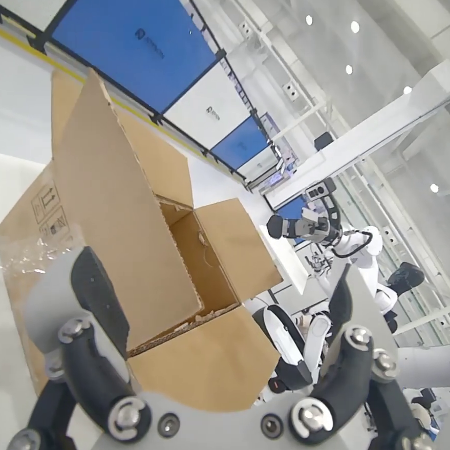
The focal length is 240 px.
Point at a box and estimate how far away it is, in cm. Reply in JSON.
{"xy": [115, 190], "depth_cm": 20.5}
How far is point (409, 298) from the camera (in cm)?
624.9
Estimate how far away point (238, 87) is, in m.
3.212
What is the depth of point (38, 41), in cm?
171.4
